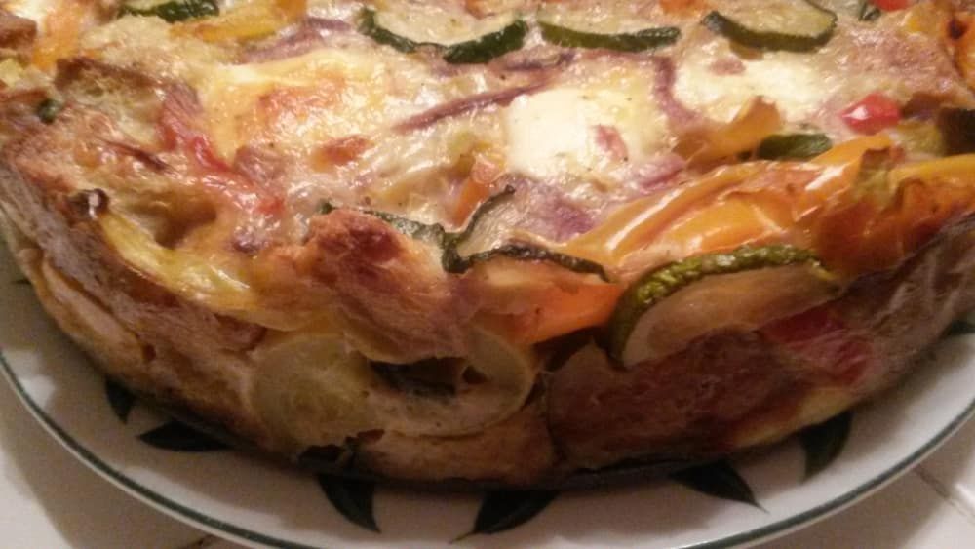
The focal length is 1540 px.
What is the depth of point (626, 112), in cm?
34.9
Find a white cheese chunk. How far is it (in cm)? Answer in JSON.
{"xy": [578, 129], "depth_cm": 34.2}
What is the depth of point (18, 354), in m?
0.355
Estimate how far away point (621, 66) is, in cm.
36.3
